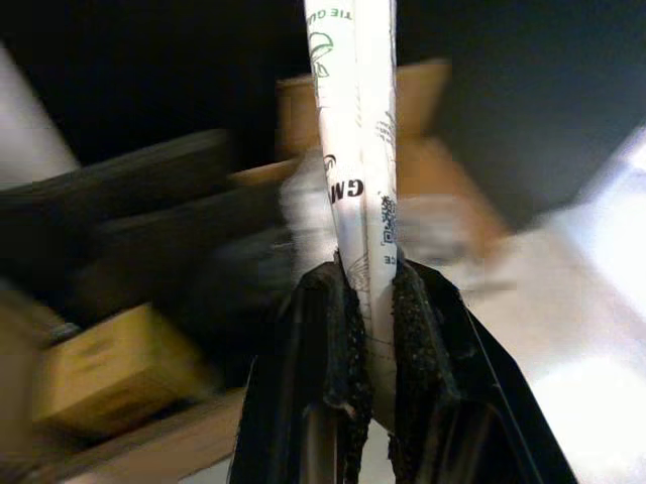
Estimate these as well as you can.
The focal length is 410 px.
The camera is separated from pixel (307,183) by 0.410 meters.
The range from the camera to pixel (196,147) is 0.376 meters.
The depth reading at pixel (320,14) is 0.084 meters.
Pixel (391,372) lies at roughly 0.081 meters from the camera.
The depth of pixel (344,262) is 0.083 meters.
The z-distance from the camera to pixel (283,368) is 0.065 meters.
